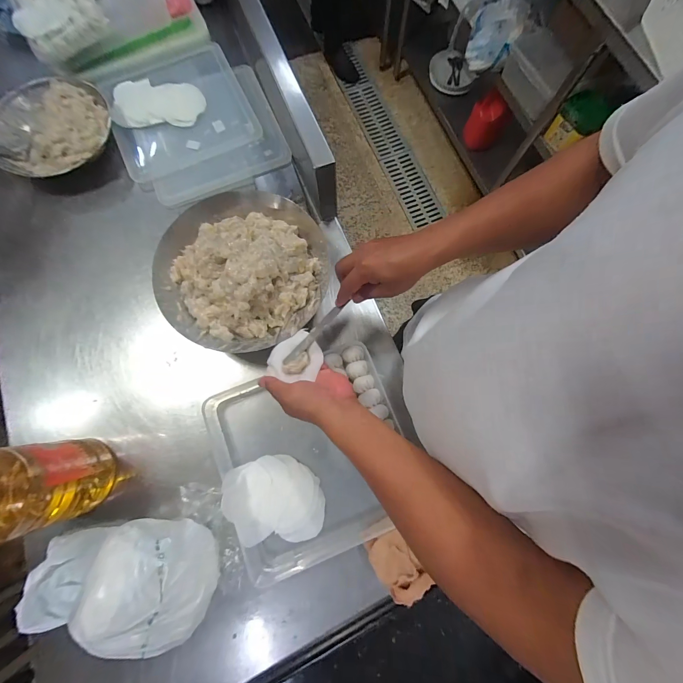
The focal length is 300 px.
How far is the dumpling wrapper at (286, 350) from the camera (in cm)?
46.1
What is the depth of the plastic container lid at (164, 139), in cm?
66.8
